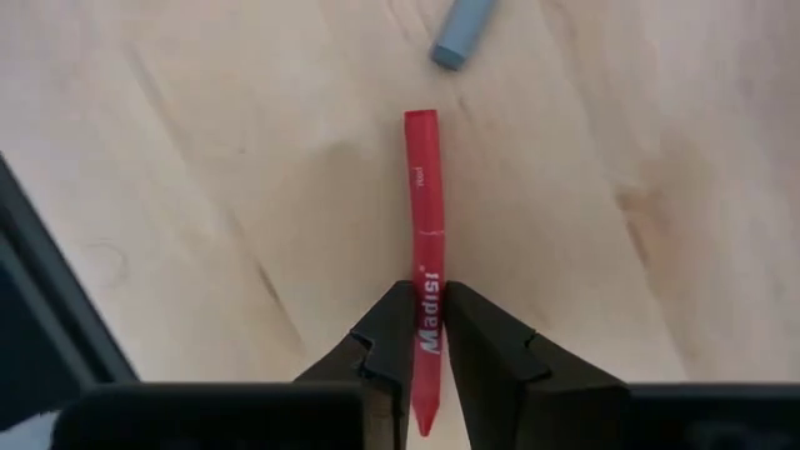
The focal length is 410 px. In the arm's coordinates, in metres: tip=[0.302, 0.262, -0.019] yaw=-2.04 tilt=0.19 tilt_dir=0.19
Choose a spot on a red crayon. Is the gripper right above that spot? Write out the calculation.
Red crayon: at (423, 213)
Spot straight below the gripper: (437, 297)
Error right in the image ≈ -0.004 m
Error up in the image ≈ 0.025 m
Image right, in the arm's axes = (cos(yaw), sin(yaw)) = (cos(-2.04), sin(-2.04)) = (-0.452, -0.892)
Image up, in the arm's axes = (-sin(yaw), cos(yaw)) = (0.892, -0.452)
Move = error right × image right + error up × image up = -0.004 × (-0.452, -0.892) + 0.025 × (0.892, -0.452) = (0.024, -0.008) m
New position = tip + move = (0.302, 0.262) + (0.024, -0.008) = (0.326, 0.254) m
Length of the move = √(0.024² + (-0.008)²) = 0.025 m
Lined up (within 0.02 m)? 0.025 ≥ 0.02, so no
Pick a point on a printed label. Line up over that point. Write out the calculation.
Printed label: at (428, 328)
Spot straight below the gripper: (437, 297)
Error right in the image ≈ -0.002 m
Error up in the image ≈ -0.003 m
Image right, in the arm's axes = (cos(yaw), sin(yaw)) = (cos(-2.04), sin(-2.04)) = (-0.452, -0.892)
Image up, in the arm's axes = (-sin(yaw), cos(yaw)) = (0.892, -0.452)
Move = error right × image right + error up × image up = -0.002 × (-0.452, -0.892) + (-0.003) × (0.892, -0.452) = (-0.002, 0.003) m
New position = tip + move = (0.302, 0.262) + (-0.002, 0.003) = (0.300, 0.265) m
Length of the move = √((-0.002)² + 0.003²) = 0.004 m
Lined up before moving (within 0.02 m)? 0.004 < 0.02, so yes
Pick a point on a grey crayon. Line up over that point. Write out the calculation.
Grey crayon: at (463, 31)
Spot straight below the gripper: (437, 297)
Error right in the image ≈ 0.004 m
Error up in the image ≈ 0.064 m
Image right, in the arm's axes = (cos(yaw), sin(yaw)) = (cos(-2.04), sin(-2.04)) = (-0.452, -0.892)
Image up, in the arm's axes = (-sin(yaw), cos(yaw)) = (0.892, -0.452)
Move = error right × image right + error up × image up = 0.004 × (-0.452, -0.892) + 0.064 × (0.892, -0.452) = (0.055, -0.032) m
New position = tip + move = (0.302, 0.262) + (0.055, -0.032) = (0.357, 0.230) m
Length of the move = √(0.055² + (-0.032)²) = 0.064 m
Lined up before moving (within 0.02 m)? 0.064 ≥ 0.02, so no
